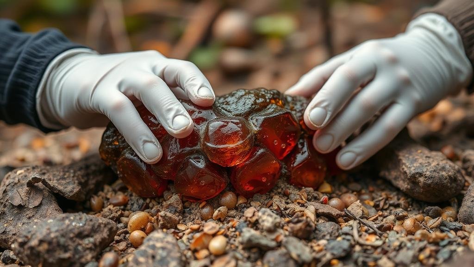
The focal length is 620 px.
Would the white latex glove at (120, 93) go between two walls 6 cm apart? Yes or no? No
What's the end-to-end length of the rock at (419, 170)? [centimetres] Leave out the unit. 8.0
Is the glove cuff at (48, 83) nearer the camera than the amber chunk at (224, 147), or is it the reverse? amber chunk
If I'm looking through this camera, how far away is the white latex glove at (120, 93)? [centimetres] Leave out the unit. 55.5
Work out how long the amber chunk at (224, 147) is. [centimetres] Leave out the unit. 19.9
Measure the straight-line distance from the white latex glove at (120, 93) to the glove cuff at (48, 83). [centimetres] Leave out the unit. 10.6
